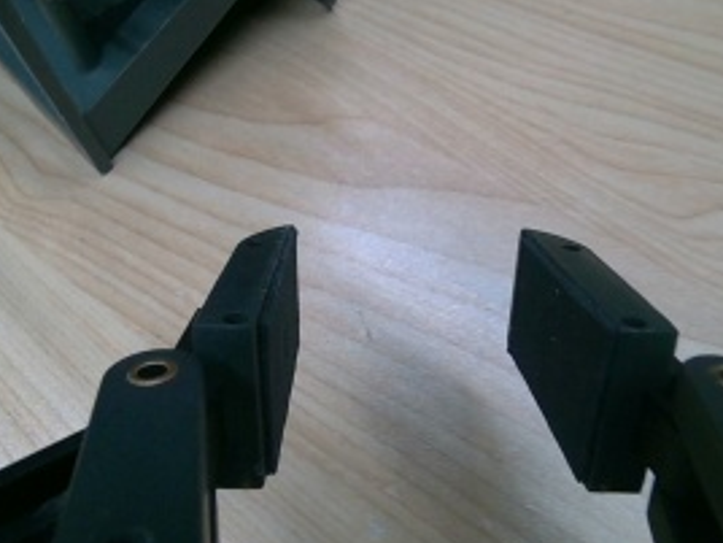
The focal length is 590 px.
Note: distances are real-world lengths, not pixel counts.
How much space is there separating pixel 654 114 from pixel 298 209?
10.3cm

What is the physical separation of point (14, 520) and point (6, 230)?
122 mm

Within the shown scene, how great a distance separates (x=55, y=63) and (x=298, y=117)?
6.6cm

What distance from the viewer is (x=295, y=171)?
0.16 metres

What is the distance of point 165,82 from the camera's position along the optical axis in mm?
167

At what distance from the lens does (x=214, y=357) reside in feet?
0.24

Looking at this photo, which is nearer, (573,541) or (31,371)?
(573,541)

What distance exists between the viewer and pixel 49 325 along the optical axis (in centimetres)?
14.7

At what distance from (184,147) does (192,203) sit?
0.069ft

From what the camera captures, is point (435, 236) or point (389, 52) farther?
point (389, 52)

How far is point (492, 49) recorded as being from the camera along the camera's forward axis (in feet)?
0.59

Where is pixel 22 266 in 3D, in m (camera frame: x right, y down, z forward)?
(-0.091, -0.002, 0.156)

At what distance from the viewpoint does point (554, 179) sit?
6.14 inches

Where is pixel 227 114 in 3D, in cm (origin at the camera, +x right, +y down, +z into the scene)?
(-4.0, -4.7, 17.5)

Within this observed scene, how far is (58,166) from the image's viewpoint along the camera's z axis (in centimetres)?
17.0

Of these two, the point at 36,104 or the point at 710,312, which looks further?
the point at 36,104

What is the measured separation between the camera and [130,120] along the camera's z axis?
165 mm

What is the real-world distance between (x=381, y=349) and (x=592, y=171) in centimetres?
7.5

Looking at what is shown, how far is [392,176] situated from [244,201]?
0.135 ft

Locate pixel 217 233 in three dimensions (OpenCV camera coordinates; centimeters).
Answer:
(-3.8, -1.0, 15.6)

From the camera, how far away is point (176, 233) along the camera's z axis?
157mm

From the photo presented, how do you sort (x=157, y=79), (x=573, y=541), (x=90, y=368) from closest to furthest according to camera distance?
1. (x=573, y=541)
2. (x=90, y=368)
3. (x=157, y=79)

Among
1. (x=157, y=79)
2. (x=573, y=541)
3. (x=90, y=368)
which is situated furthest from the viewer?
(x=157, y=79)
